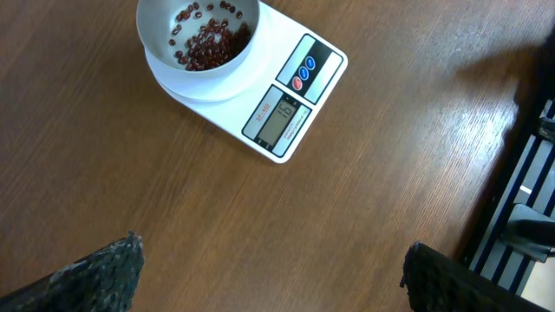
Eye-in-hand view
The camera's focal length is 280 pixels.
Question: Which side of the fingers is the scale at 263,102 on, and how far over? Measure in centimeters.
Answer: Left 1.7 cm.

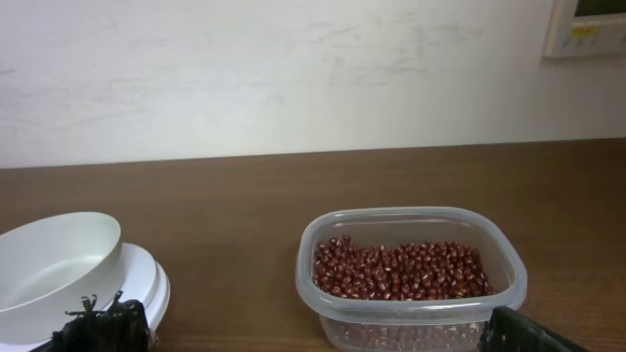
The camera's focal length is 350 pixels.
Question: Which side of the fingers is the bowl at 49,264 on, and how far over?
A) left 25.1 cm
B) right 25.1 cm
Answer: A) left 25.1 cm

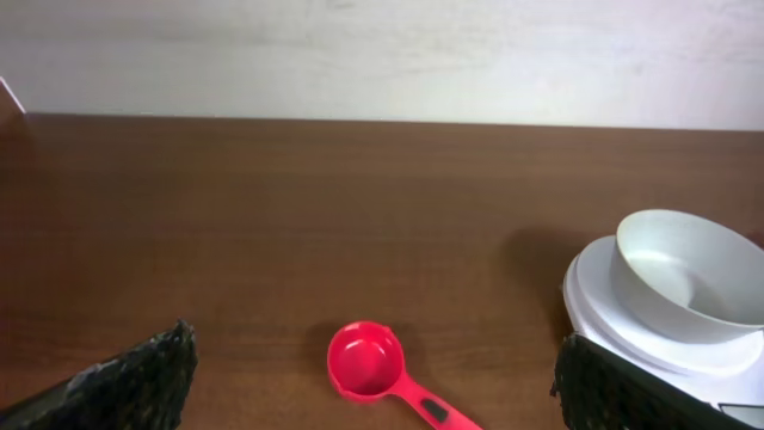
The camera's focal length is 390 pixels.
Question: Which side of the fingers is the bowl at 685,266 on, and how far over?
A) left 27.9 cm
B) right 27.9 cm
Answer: B) right 27.9 cm

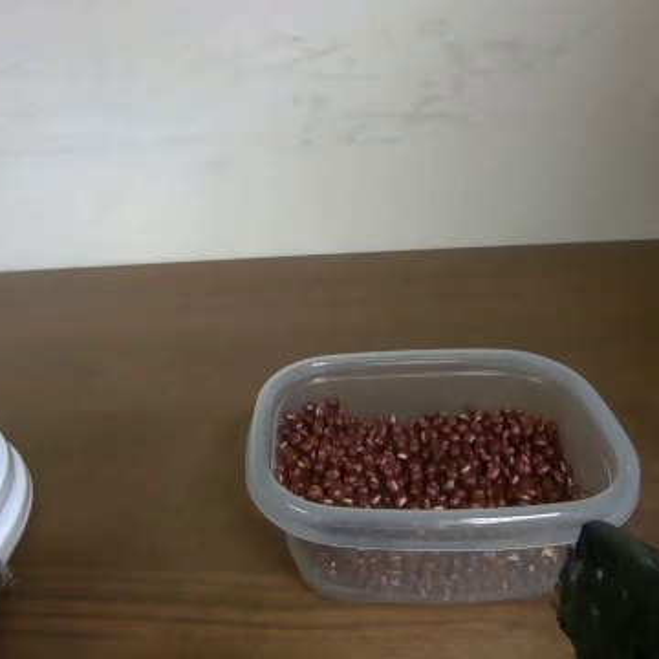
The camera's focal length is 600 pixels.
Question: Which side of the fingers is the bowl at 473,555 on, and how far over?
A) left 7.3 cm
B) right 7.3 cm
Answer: B) right 7.3 cm

